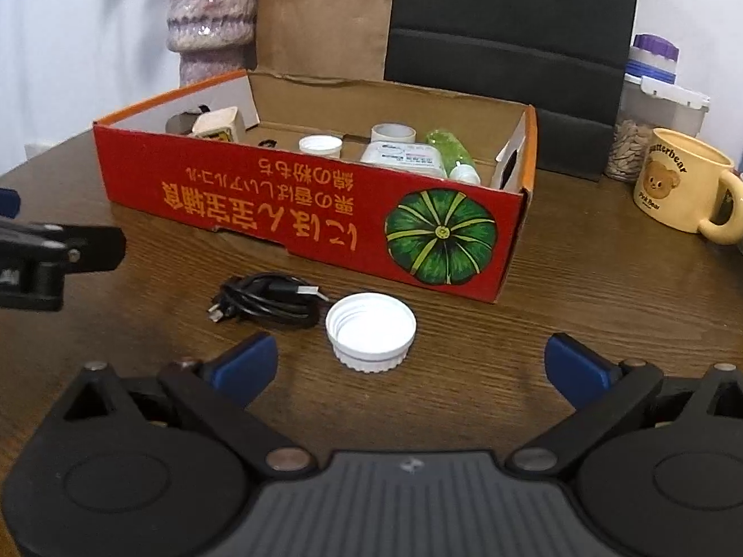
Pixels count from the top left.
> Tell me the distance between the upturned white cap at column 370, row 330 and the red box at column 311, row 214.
8.4 cm
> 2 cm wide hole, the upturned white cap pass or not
no
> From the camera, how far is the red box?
23.7 cm
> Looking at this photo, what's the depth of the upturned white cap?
19.0 cm
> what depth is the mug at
33.2 cm
